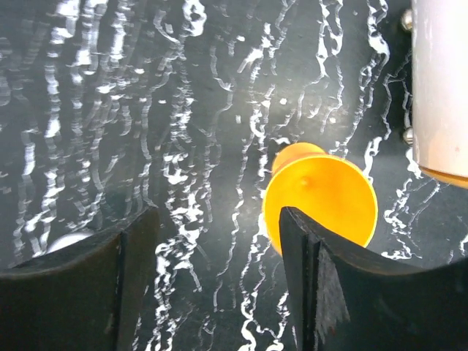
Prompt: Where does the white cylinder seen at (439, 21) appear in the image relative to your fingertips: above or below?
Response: above

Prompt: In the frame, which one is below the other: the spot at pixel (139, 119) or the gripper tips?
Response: the gripper tips

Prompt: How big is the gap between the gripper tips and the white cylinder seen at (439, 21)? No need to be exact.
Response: 20 cm

